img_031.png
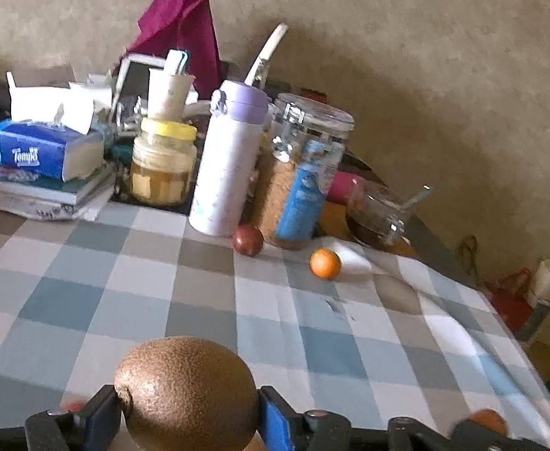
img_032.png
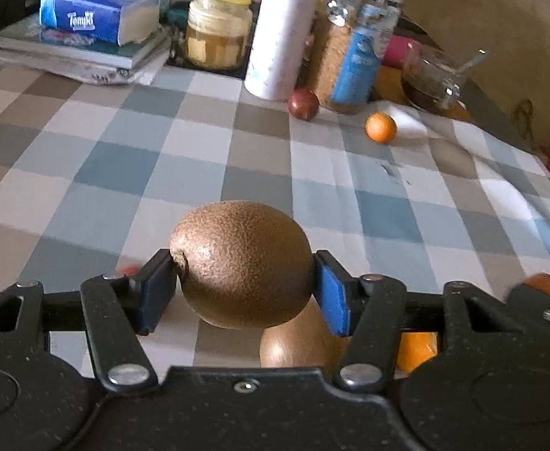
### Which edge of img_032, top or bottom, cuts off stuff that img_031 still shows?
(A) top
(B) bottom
A

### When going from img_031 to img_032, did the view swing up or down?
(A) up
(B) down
B

